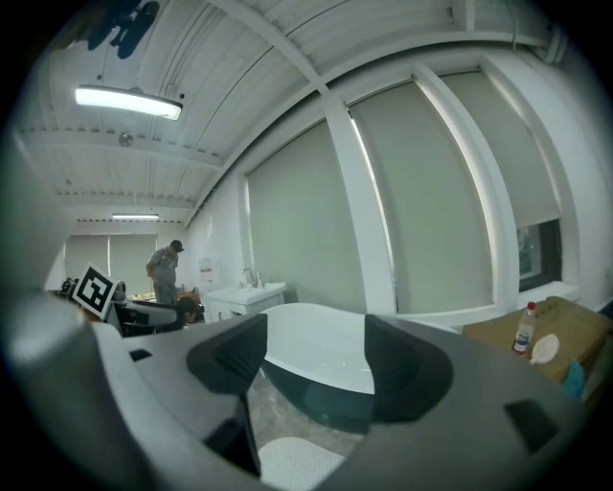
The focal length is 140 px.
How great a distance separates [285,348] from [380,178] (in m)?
1.535

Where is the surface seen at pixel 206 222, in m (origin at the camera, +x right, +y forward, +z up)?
(-2.403, 2.875, 0.491)

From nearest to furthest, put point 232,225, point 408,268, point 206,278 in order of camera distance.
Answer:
point 408,268 < point 232,225 < point 206,278

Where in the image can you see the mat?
(293,465)

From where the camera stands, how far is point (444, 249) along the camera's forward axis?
0.841 m

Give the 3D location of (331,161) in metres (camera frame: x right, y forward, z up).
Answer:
(0.204, 1.310, 0.820)

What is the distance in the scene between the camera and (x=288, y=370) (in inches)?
20.05

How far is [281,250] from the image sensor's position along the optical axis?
1.713 m

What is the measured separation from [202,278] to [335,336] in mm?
2572

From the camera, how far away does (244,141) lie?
1.644 meters

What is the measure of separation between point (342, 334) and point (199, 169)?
331.4 cm

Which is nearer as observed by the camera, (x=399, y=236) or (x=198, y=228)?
(x=399, y=236)

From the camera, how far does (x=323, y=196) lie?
4.512ft

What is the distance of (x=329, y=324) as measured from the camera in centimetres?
107.4

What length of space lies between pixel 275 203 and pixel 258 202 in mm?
390

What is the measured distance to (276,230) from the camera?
175.6 cm

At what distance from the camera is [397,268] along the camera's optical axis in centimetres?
104.5

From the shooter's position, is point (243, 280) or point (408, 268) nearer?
point (408, 268)
